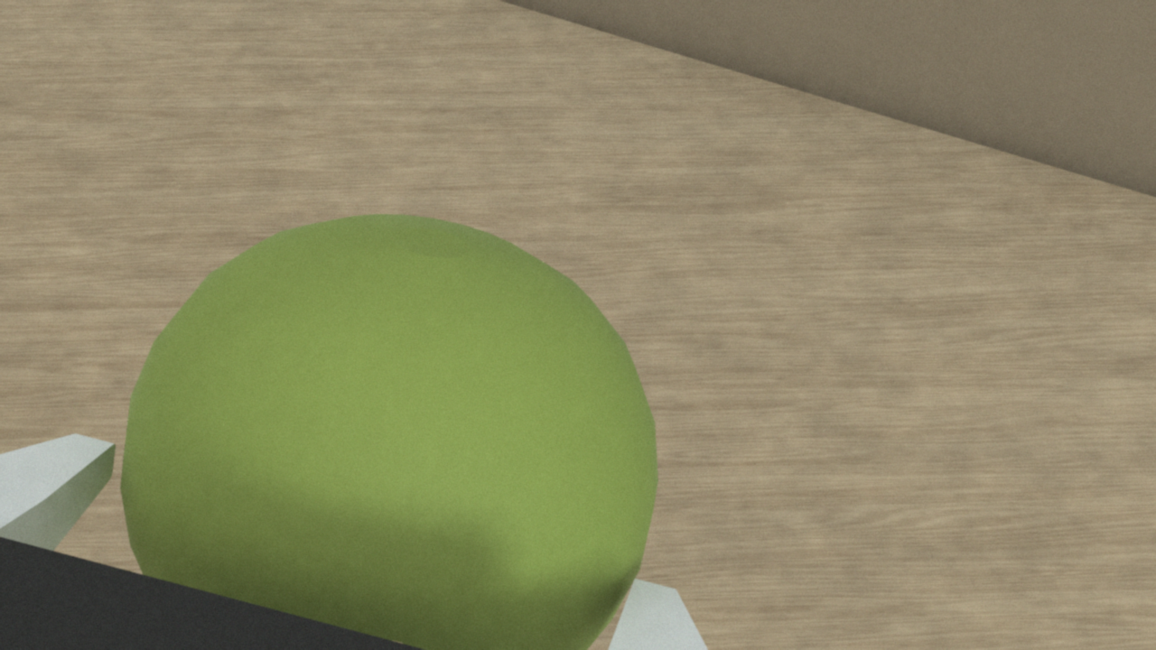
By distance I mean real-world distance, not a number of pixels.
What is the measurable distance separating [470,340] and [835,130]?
7.757 feet

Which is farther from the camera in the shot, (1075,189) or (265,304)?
(1075,189)

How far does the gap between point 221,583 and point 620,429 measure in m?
0.06

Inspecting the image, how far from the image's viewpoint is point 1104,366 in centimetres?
220.9

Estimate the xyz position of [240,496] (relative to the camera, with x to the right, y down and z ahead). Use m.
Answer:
(-0.045, 0.023, 0.281)

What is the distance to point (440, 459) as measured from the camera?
10.97 inches

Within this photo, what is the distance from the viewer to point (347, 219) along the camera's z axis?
0.31 metres

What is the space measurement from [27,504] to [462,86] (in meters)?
2.44

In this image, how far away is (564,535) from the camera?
0.945 feet

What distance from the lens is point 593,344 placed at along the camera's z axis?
30.0 cm

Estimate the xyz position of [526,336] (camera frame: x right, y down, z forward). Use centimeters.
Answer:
(-0.7, 0.2, 29.1)

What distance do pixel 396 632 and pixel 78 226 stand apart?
2.20 metres

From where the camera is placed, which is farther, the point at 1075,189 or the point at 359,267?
the point at 1075,189

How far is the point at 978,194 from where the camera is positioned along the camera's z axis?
2.49 metres

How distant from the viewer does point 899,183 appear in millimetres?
2510

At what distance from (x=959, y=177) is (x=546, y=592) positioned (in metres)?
2.29

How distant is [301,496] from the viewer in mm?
278

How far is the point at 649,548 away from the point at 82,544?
1.733 feet

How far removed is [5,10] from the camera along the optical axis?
285.6 cm

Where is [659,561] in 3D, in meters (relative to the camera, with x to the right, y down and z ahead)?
(0.076, 0.219, 1.949)
